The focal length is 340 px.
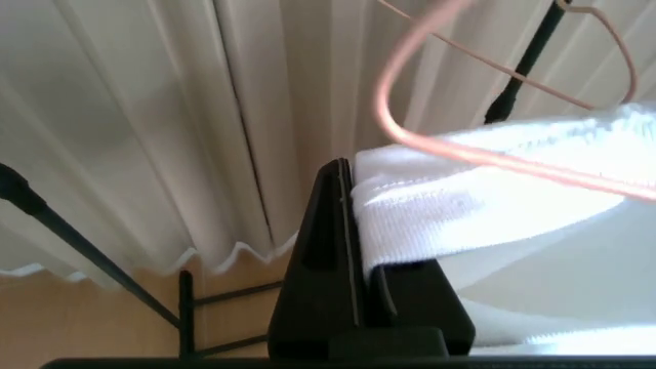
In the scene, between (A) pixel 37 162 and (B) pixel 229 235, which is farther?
(B) pixel 229 235

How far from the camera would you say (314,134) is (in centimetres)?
87.5

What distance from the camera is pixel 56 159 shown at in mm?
680

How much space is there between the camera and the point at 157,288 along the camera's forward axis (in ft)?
3.791

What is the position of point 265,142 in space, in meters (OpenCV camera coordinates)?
(-0.145, -0.101, 0.823)

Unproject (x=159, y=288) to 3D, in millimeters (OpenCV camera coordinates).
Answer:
(-577, 365, 1156)

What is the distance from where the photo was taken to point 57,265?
1.043m

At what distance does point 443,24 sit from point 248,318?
1.035 m

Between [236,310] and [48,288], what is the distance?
2.162ft

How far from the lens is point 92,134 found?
26.44 inches

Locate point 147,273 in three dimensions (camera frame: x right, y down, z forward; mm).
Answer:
(-638, 320, 1190)

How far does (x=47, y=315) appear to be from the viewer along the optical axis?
109.5cm

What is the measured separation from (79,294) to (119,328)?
0.677ft

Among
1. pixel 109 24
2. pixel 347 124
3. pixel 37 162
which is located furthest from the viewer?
pixel 347 124

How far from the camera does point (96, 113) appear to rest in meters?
0.637

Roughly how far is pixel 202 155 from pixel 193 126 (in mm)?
109

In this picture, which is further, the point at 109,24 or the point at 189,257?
the point at 189,257

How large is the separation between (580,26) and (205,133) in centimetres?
91.2

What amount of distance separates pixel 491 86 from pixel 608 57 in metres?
0.338

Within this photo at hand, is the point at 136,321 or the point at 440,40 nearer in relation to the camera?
the point at 440,40

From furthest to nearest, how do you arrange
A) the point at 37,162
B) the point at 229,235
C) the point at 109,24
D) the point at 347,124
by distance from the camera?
the point at 229,235 > the point at 347,124 > the point at 37,162 > the point at 109,24

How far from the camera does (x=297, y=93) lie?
75.5cm

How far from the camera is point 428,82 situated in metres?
0.823
